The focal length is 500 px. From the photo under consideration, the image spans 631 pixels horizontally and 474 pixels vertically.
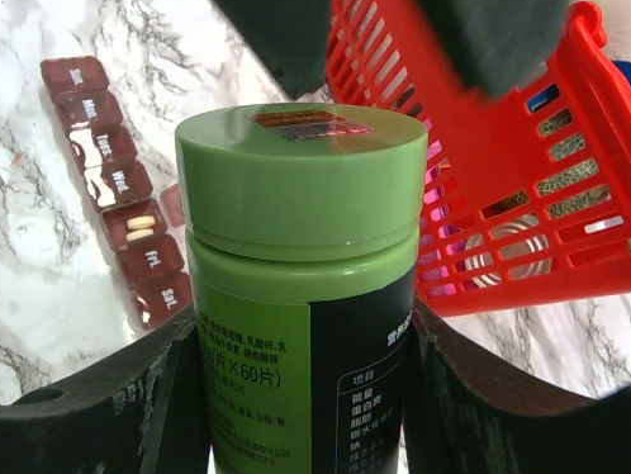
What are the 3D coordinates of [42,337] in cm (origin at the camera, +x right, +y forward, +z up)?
(-16.8, 30.7, -6.2)

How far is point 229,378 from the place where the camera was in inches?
3.87

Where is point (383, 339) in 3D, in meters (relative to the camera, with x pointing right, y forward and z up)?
(0.013, 0.097, -0.020)

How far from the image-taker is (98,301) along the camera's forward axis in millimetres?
328

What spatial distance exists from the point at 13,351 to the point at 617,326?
584mm

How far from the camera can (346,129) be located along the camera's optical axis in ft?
0.30

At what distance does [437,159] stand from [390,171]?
0.29 metres

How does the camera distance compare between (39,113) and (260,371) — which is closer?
(260,371)

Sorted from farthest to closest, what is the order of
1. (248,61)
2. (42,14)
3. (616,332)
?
(616,332) → (248,61) → (42,14)

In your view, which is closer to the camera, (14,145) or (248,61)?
(14,145)

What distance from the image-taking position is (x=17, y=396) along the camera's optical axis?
0.29 meters

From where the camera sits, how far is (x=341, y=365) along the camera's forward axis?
0.305 ft

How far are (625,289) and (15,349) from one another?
13.79 inches

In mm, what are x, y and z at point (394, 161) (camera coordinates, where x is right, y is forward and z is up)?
(13, 83, 13)

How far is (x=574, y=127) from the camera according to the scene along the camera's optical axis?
0.26 m

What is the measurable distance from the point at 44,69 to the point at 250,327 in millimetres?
332

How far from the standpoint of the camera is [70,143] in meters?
0.34

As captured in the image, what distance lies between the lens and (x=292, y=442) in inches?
3.84

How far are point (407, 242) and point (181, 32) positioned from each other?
40.0 cm

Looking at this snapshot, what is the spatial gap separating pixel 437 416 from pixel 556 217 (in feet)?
0.80

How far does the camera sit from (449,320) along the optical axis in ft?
1.47

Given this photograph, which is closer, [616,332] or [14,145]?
[14,145]

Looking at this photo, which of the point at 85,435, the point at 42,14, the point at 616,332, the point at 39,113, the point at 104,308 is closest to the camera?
the point at 85,435
